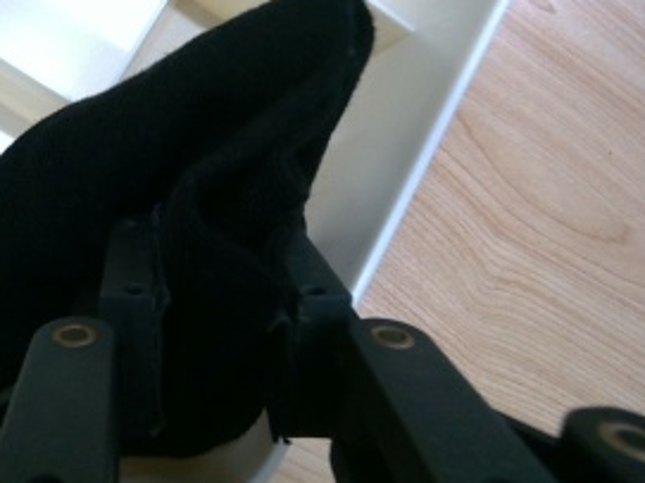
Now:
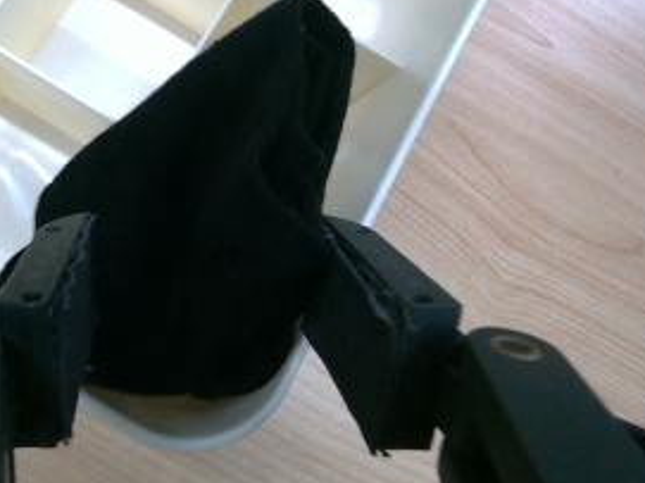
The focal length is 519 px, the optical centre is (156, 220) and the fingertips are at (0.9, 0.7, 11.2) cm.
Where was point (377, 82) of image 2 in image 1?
[384, 45]
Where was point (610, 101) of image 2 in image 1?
[607, 75]
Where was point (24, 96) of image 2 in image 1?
out of view
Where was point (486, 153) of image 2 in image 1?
[480, 132]
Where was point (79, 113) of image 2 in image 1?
[14, 80]
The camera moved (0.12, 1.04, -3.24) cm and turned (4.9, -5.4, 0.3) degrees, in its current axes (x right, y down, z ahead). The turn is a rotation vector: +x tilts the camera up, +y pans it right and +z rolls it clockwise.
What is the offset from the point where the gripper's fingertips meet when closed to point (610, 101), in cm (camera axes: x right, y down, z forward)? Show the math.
Same point in image 1: (607, 75)
Lens distortion: small
With the camera's turn undone = (607, 75) rotated by (-4.9, 5.4, -0.3) degrees = (689, 108)
Parallax in x = 689 - 610 = 79 px
Pixels from centre = 689 - 156 = 533 px
Depth = (focal length · move right - pixels from centre · move ahead) / parallax = (519 · 0.12 - 533 · (-3.24)) / 79 = (62.28 - (-1726.92)) / 79 = 1789.2 / 79 = 22.6 cm
Right of the camera ≈ 20.0 cm
Down from the camera ≈ -5.3 cm
Offset = (right, down, depth) - fingertips = (20.0, -5.3, 22.6) - (0.9, 0.7, 11.2) = (19.1, -6.0, 11.4) cm
If I closed now, would that point be between the fingertips? no
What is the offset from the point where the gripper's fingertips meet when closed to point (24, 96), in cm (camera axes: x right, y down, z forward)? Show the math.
Same point in image 1: out of view, so can't triangulate
Depth ≈ 17.9 cm
Right of the camera = (x - centre x) · depth / focal length = (24 - 156) · 17.9 / 519 = -4.6 cm
Down from the camera = (y - centre y) · depth / focal length = (96 - 220) · 17.9 / 519 = -4.3 cm
Offset = (right, down, depth) - fingertips = (-4.6, -4.3, 17.9) - (0.9, 0.7, 11.2) = (-5.5, -5.0, 6.7) cm
If I closed now, would that point be between the fingertips? no
